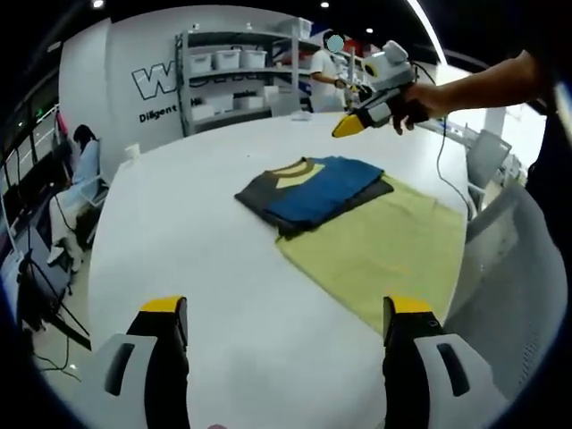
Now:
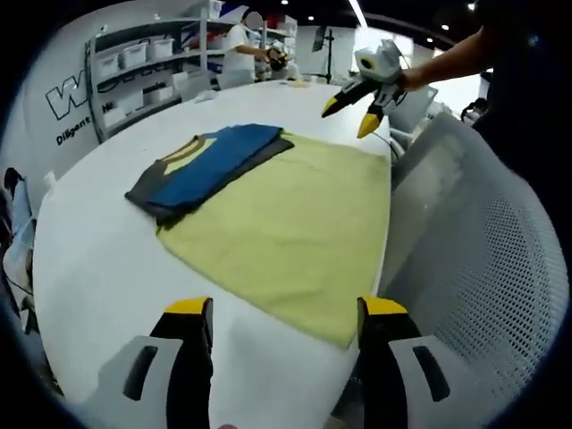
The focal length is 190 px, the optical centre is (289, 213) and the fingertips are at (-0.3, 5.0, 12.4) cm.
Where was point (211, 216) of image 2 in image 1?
[328, 239]
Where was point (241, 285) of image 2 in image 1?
[353, 301]
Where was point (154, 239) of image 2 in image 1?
[272, 246]
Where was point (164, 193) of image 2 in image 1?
[280, 206]
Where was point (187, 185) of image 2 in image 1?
[303, 204]
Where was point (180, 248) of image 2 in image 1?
[301, 261]
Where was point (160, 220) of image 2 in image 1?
[282, 230]
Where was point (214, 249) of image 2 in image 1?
[332, 268]
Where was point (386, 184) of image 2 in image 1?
[462, 237]
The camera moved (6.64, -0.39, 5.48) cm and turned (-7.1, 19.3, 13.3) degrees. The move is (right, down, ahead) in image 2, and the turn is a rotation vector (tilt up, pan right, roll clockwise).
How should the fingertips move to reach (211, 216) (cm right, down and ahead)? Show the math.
Same point in image 1: (328, 239)
Lens distortion: too large to triangulate
Depth ≈ 22.6 cm
Right of the camera ≈ -9.9 cm
Down from the camera ≈ 0.4 cm
From the fingertips = (right, down, depth) - fingertips = (-9.9, 0.4, 22.6) - (-0.3, 5.0, 12.4) = (-9.6, -4.6, 10.2) cm
Would closing now pinch that exact spot? no
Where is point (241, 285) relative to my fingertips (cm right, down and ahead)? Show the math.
Same point in image 1: (353, 301)
Lens distortion: too large to triangulate
Depth ≈ 16.5 cm
Right of the camera ≈ -4.5 cm
Down from the camera ≈ 6.7 cm
From the fingertips = (right, down, depth) - fingertips = (-4.5, 6.7, 16.5) - (-0.3, 5.0, 12.4) = (-4.2, 1.7, 4.1) cm
Would closing now pinch that exact spot? no
